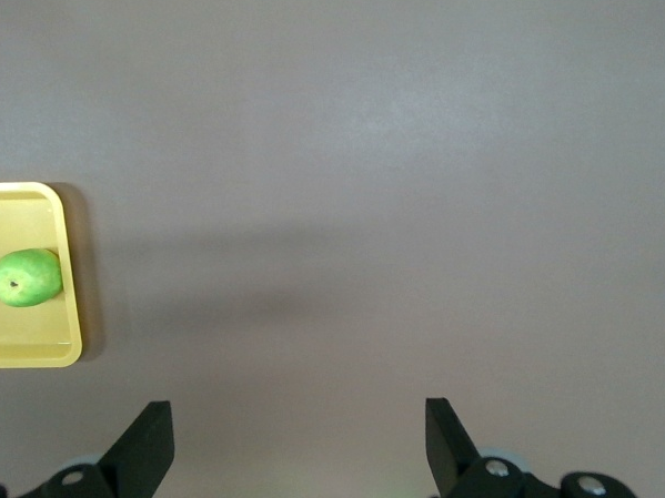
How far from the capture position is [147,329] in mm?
623

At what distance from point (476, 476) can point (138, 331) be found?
0.615 metres

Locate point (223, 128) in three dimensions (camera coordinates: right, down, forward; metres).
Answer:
(-0.144, -0.160, 0.565)

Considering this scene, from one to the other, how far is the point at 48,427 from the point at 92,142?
0.448 m

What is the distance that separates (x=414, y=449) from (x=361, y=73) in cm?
54.5

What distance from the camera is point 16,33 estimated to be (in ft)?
1.800

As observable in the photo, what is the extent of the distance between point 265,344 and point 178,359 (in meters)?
0.134

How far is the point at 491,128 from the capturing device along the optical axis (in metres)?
0.555

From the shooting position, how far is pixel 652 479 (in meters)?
0.647

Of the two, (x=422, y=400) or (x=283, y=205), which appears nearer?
(x=283, y=205)

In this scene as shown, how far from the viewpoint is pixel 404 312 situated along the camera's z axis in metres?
0.607

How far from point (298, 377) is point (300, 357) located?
0.032 meters

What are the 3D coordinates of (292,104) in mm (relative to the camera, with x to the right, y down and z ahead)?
(-52, -187, 557)

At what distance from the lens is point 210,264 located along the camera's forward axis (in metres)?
0.602

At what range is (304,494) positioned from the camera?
66.8 cm

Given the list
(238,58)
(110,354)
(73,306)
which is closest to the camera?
(238,58)

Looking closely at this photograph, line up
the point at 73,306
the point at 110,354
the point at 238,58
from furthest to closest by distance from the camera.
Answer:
the point at 110,354
the point at 73,306
the point at 238,58

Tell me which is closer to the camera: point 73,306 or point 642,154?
point 642,154

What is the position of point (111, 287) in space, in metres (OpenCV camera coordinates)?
(-0.318, 0.056, 0.612)

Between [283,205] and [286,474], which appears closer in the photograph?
[283,205]

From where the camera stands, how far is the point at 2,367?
60.9 centimetres

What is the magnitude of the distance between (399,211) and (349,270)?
105 millimetres

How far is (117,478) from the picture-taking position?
0.111 metres
